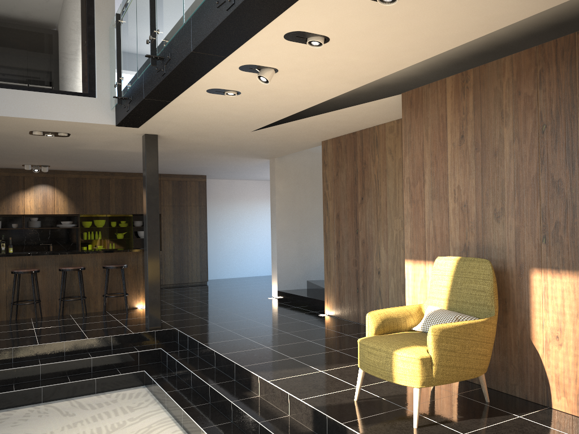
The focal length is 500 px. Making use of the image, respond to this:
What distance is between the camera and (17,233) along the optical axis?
11.1 meters

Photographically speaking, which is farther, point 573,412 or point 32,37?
point 32,37

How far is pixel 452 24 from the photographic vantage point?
3.31 metres

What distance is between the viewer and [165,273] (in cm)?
1193

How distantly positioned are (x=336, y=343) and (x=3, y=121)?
4.74m

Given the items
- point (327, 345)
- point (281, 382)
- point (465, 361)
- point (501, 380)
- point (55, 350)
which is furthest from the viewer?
point (55, 350)

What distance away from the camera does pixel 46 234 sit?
1141 centimetres

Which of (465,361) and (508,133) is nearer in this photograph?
(465,361)

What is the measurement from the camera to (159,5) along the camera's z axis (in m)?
4.22

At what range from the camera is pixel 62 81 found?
25.2 meters

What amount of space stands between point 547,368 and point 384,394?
1.23 meters

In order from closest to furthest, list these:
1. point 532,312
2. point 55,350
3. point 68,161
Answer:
point 532,312
point 55,350
point 68,161

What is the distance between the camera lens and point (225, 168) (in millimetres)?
11047

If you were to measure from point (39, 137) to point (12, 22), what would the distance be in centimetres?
2349

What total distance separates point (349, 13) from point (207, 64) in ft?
4.42

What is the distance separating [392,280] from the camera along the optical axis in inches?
253

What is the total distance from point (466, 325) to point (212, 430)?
231cm

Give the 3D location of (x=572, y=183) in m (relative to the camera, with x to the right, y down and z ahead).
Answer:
(1.99, -0.28, 3.53)

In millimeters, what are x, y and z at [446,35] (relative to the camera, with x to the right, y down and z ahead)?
(1103, -1321, 3511)

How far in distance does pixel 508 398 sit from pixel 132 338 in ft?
15.3

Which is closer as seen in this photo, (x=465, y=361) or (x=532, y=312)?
(x=465, y=361)

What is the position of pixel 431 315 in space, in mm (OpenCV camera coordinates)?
(1137, 732, 4025)

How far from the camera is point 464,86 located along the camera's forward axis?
4342 millimetres
